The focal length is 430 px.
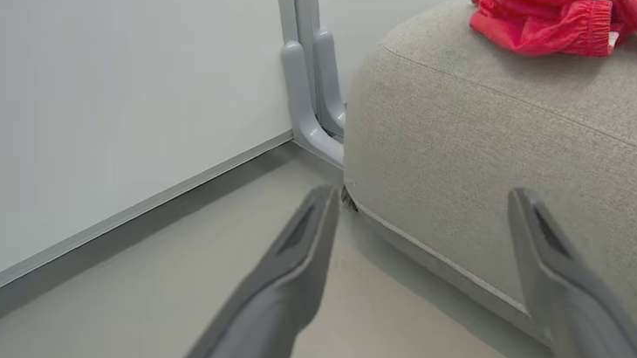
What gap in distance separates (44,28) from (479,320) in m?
0.609

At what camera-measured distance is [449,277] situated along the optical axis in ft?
1.659

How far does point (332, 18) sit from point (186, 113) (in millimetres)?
296

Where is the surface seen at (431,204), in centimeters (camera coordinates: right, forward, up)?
(12.3, 45.2, -2.8)

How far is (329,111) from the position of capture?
2.668 feet

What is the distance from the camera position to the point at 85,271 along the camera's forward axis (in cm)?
67.1

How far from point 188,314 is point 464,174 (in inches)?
16.12

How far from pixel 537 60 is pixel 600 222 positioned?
163mm

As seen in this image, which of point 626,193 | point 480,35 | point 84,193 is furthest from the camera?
point 84,193

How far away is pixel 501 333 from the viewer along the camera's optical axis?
1.717 ft

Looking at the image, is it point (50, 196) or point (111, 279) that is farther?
point (111, 279)

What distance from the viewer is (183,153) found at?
0.673m

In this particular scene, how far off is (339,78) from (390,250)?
35.4 cm

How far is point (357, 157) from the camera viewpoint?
52.8 cm

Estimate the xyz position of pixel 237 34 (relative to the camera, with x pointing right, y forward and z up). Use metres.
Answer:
(-0.112, 0.644, 0.208)

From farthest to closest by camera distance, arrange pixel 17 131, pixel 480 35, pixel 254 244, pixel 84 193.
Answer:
pixel 254 244
pixel 84 193
pixel 17 131
pixel 480 35

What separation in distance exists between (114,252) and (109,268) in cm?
3.0

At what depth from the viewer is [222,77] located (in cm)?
65.7

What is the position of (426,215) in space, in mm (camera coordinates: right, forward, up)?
(121, 467, -41)

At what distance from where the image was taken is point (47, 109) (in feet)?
1.750

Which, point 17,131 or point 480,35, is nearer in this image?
point 480,35

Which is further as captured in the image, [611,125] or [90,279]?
[90,279]

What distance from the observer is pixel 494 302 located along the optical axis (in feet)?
1.518
